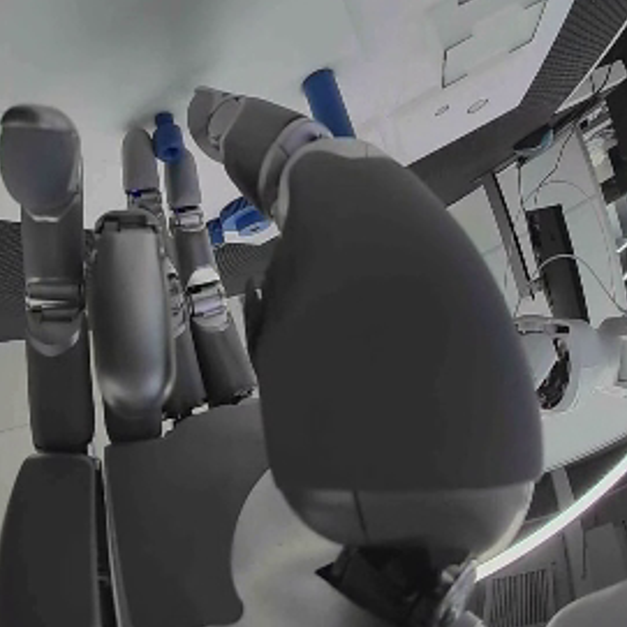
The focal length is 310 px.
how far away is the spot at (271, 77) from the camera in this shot around 12.4 cm
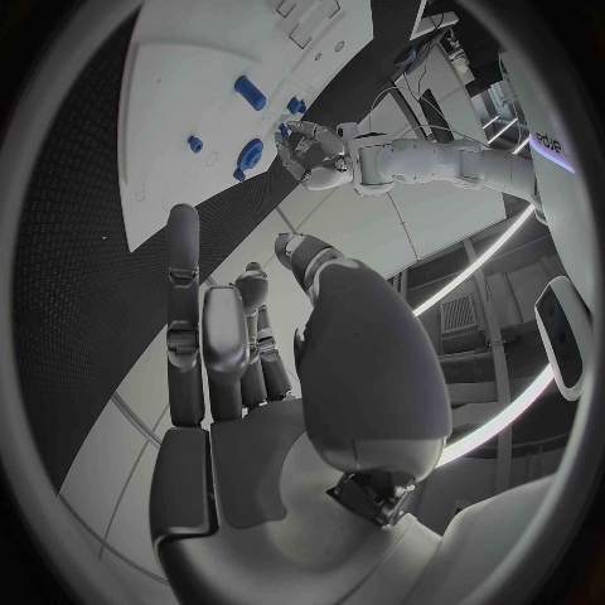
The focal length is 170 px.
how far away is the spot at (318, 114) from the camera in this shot around 38.7 cm
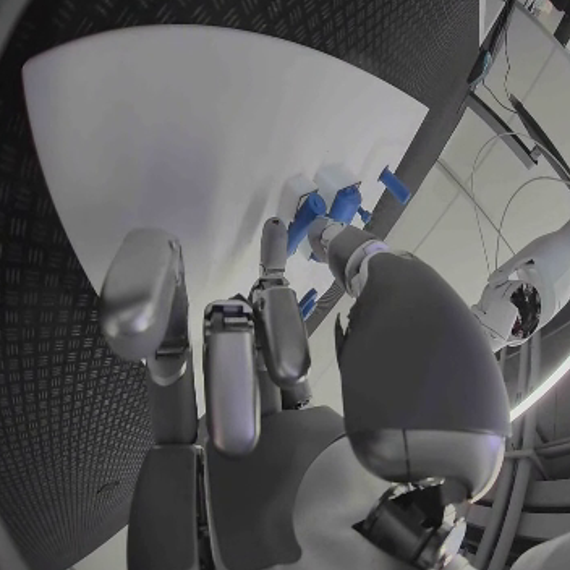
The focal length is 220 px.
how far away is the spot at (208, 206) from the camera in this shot around 9.6 cm
